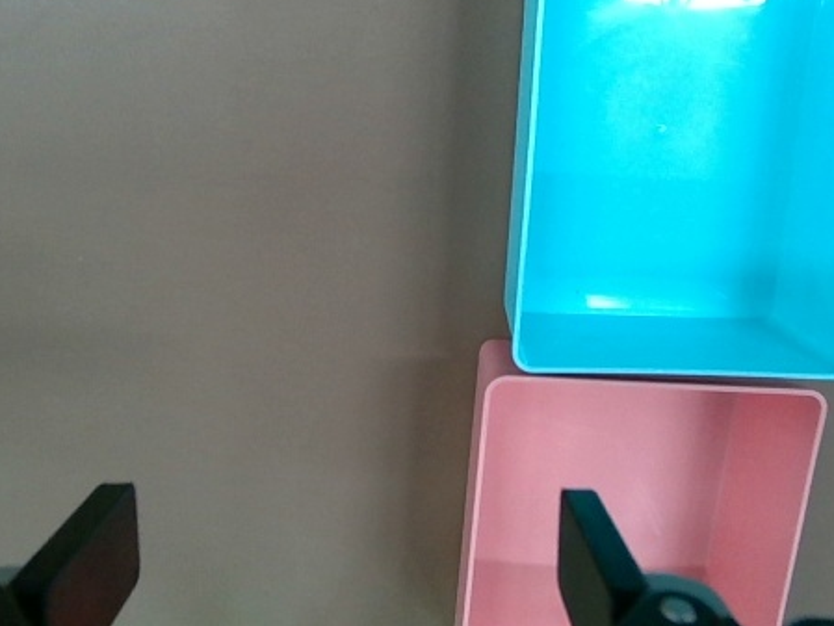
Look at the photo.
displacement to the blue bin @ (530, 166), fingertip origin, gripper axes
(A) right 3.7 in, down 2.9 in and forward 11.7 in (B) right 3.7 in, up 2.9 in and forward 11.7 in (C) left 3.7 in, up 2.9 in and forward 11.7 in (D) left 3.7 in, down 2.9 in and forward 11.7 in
B
